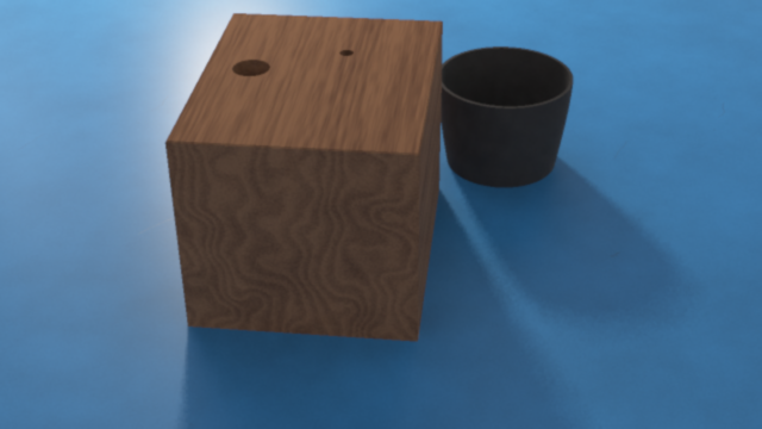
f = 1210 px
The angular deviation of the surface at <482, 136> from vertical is 6 degrees.
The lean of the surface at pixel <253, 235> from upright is 0 degrees.
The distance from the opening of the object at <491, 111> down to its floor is 1.5 inches.
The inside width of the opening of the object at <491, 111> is 2.1 inches.
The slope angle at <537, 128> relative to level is 85 degrees.
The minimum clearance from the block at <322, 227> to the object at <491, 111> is 0.3 inches.
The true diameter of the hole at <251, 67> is 0.5 inches.
